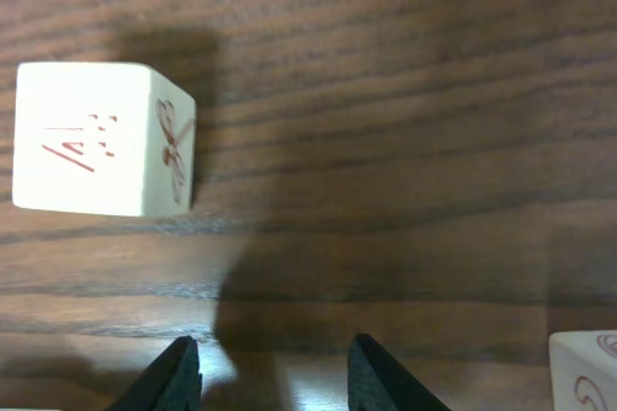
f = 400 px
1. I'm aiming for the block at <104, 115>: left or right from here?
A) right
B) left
B) left
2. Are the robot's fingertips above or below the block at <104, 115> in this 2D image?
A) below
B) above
A) below
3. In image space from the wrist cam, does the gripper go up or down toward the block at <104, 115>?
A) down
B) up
B) up
